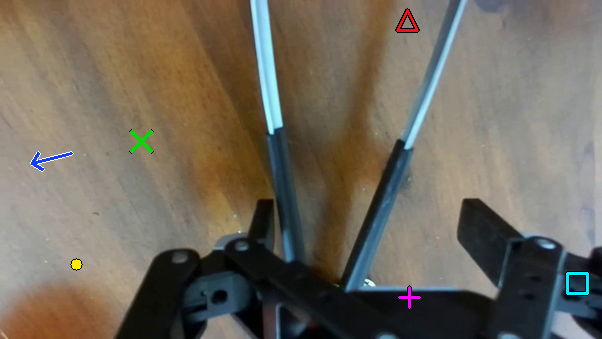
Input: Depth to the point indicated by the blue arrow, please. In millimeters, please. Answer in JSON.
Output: {"estimate_mm": 144}
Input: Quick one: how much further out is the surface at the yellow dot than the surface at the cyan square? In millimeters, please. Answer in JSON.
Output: {"estimate_mm": 49}
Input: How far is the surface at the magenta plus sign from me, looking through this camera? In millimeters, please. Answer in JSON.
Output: {"estimate_mm": 92}
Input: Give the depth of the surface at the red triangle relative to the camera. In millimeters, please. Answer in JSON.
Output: {"estimate_mm": 159}
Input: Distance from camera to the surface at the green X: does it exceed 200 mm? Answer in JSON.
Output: {"estimate": false}
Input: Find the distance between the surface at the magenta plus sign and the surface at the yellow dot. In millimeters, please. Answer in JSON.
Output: {"estimate_mm": 150}
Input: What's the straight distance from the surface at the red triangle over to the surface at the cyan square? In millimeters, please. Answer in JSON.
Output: {"estimate_mm": 123}
